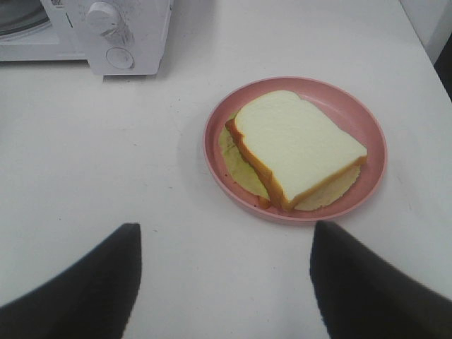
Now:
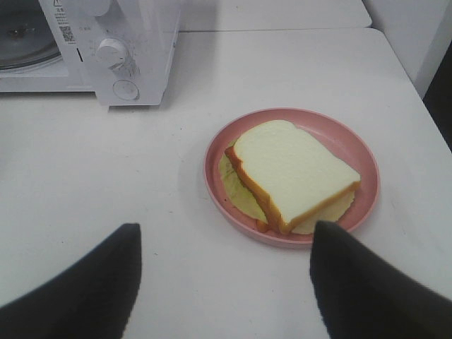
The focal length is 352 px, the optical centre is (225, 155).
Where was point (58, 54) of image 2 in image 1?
[47, 20]
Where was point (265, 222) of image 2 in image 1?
[267, 198]
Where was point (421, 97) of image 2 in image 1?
[433, 63]
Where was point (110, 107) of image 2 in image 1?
[104, 77]
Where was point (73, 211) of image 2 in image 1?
[70, 187]
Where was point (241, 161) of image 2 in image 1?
[242, 135]
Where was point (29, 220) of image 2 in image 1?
[25, 196]
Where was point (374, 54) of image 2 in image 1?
[384, 17]
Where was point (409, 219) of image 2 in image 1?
[416, 194]
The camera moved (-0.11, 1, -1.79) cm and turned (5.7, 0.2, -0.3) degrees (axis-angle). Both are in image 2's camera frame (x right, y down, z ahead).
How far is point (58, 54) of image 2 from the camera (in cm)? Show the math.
In image 1: (47, 20)
Lens distortion: small
Without the rotation = (47, 20) rotated by (-5.7, -0.2, 0.3) degrees = (52, 58)
Disparity in x = 52 - 58 = -6 px, too small to triangulate
Depth by eye ≈ 55.8 cm
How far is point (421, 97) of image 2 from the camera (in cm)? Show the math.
In image 1: (433, 63)
Lens distortion: small
Without the rotation = (433, 63) rotated by (-5.7, -0.2, 0.3) degrees = (428, 101)
Disparity in x = 428 - 421 = 7 px, too small to triangulate
Depth by eye ≈ 59.7 cm
